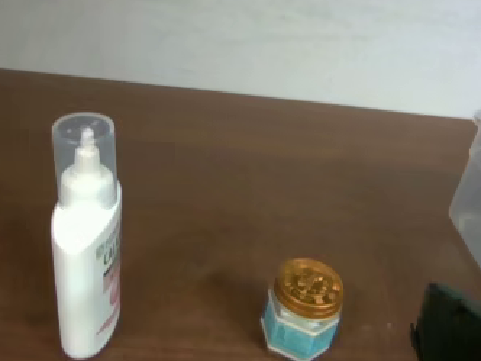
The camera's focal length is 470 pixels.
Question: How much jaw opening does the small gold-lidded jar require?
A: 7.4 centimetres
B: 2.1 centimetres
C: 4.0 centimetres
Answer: C

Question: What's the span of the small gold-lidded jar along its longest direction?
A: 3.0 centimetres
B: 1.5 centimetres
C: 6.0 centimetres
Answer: C

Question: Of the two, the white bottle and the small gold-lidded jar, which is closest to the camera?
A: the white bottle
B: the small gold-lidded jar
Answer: A

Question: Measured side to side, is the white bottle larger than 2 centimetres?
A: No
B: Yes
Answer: B

